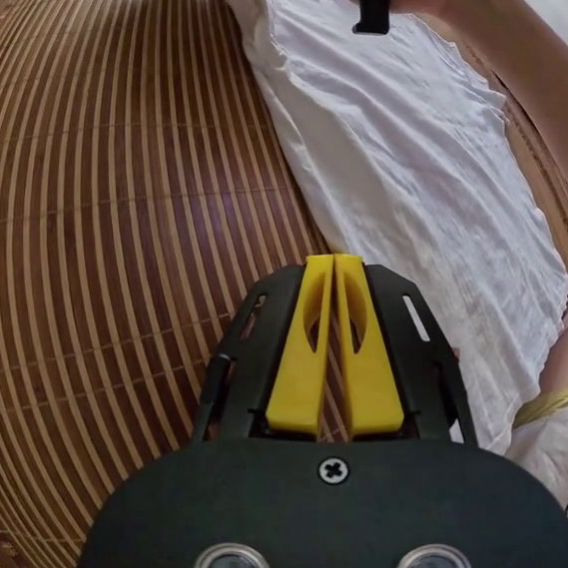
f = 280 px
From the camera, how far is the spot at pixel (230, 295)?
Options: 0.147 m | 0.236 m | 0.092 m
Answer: 0.236 m
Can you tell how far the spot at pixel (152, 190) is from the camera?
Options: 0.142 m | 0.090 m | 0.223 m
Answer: 0.223 m
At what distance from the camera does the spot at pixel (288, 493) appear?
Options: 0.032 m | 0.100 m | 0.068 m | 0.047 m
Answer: 0.047 m
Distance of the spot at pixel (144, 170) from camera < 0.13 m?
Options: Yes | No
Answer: No
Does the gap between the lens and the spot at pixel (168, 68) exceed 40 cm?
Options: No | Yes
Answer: No
